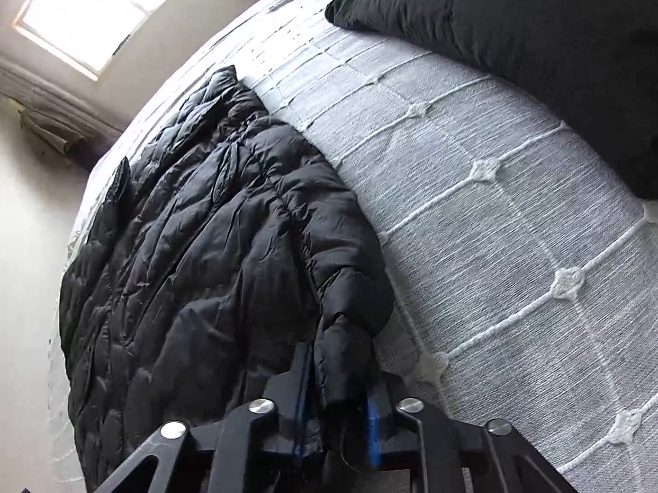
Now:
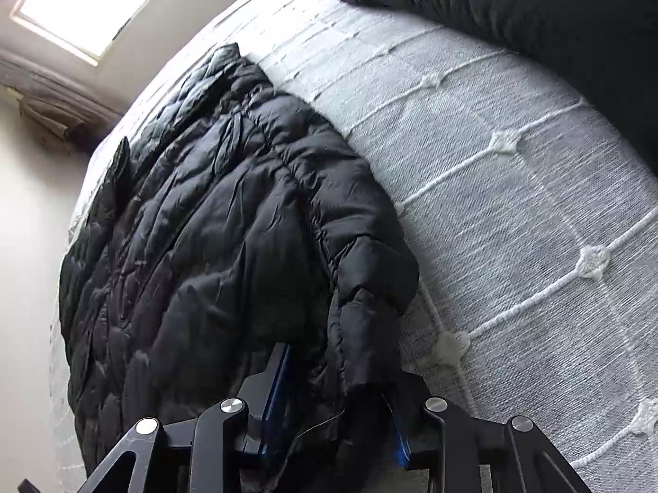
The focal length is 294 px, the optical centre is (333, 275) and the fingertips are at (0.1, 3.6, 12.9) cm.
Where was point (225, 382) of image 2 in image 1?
[222, 400]
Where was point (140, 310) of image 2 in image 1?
[142, 330]
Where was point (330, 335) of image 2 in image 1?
[315, 355]
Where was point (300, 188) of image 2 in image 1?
[292, 220]
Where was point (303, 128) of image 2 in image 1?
[296, 159]
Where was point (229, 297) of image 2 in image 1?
[227, 321]
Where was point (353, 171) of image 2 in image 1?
[340, 205]
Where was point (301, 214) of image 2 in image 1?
[294, 244]
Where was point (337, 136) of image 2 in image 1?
[327, 168]
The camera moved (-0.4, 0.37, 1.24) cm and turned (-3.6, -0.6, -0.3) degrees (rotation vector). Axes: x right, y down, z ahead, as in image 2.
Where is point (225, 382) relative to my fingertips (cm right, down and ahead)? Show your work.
In image 1: (222, 400)
Lens distortion: too large to triangulate
Depth by eye ≈ 14.2 cm
Right of the camera ≈ -5.8 cm
Down from the camera ≈ 5.7 cm
From the fingertips = (right, down, depth) − fingertips = (-5.8, 5.7, 14.2) − (0.1, 3.6, 12.9) = (-5.9, 2.1, 1.3) cm
If I closed now, would that point be between the fingertips? no
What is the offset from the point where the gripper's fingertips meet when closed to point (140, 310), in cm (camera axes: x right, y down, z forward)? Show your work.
In image 1: (142, 330)
Lens distortion: too large to triangulate
Depth by eye ≈ 19.4 cm
Right of the camera ≈ -15.2 cm
Down from the camera ≈ 2.7 cm
From the fingertips = (right, down, depth) − fingertips = (-15.2, 2.7, 19.4) − (0.1, 3.6, 12.9) = (-15.3, -0.9, 6.5) cm
If I closed now, would that point be between the fingertips? no
